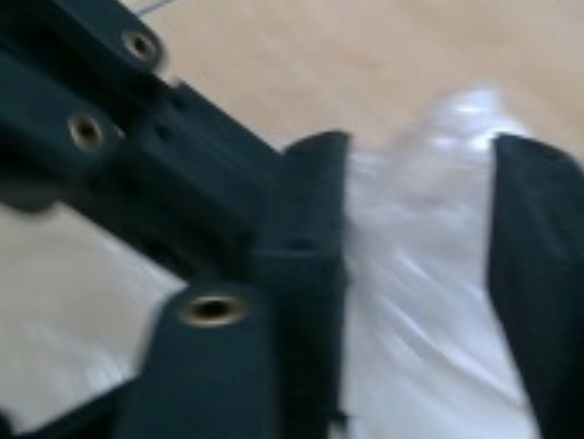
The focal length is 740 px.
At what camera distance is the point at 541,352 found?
8.0 cm

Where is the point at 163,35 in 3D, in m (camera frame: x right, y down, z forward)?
(-0.068, -0.099, 0.394)

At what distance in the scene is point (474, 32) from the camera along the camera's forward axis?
1.252ft

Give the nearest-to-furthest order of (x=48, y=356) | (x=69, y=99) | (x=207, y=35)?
1. (x=69, y=99)
2. (x=48, y=356)
3. (x=207, y=35)

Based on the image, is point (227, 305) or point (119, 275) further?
point (119, 275)

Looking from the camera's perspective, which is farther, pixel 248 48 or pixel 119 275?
pixel 248 48

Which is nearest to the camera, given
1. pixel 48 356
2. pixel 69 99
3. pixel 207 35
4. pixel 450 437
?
pixel 69 99

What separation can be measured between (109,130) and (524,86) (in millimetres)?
289

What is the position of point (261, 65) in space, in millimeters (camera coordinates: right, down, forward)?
(-15, -80, 377)

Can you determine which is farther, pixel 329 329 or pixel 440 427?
pixel 440 427

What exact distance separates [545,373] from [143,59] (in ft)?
0.264

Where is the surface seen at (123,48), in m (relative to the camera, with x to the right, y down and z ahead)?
(-0.027, -0.028, 0.120)

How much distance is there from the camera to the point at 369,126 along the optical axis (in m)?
0.349

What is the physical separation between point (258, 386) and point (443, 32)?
35.2cm

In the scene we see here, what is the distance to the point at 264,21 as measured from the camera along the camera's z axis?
1.298ft

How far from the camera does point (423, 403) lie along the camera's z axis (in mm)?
273

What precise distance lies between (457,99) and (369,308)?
0.123 m

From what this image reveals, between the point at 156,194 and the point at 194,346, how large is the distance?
0.058 metres

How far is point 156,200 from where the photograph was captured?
0.121 meters

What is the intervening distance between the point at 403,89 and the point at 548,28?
94mm

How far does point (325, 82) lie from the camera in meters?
0.367

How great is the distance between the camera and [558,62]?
1.199ft

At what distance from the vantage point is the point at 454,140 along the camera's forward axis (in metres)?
0.339
